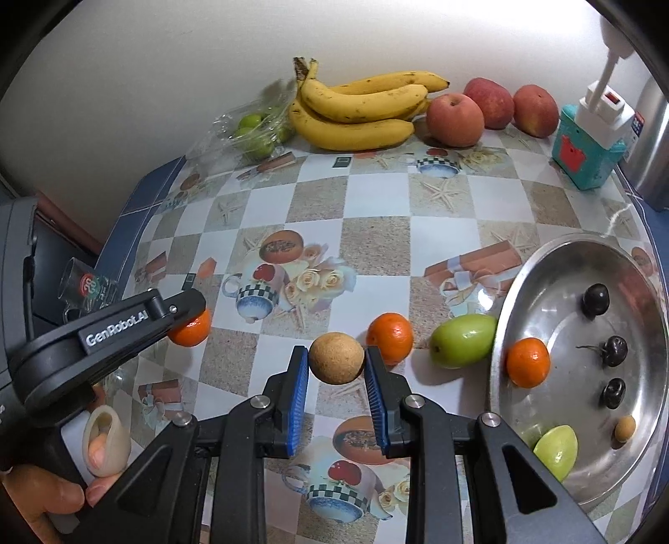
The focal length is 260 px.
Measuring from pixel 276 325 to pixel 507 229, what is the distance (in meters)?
0.238

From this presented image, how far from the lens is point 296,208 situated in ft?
0.910

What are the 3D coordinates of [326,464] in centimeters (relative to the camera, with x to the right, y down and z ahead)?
(-0.5, 14.0, 16.8)

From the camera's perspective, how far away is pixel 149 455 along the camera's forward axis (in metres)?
0.047

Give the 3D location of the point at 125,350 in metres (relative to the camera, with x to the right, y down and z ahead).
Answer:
(-0.079, 0.024, 0.071)

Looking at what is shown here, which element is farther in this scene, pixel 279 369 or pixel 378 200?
pixel 378 200

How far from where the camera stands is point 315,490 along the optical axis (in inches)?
6.29

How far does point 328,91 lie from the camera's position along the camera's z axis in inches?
9.98

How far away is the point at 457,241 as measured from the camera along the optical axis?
0.685ft

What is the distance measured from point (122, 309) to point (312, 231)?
20.4 cm

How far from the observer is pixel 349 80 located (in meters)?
0.299

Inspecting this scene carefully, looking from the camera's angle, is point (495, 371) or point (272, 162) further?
point (272, 162)

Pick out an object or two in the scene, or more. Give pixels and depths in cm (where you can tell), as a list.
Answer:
- plug [608, 119]
- steel bowl [627, 267]
- green fruit [558, 450]
- mandarin [528, 362]: 13.1 cm
- small round tan fruit [337, 358]: 11.0 cm

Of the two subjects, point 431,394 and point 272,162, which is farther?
point 272,162

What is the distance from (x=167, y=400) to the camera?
23.2 cm

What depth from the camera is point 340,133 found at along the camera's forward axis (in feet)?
0.901

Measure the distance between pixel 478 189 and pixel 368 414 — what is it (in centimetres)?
23.8

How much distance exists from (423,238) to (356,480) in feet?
0.695
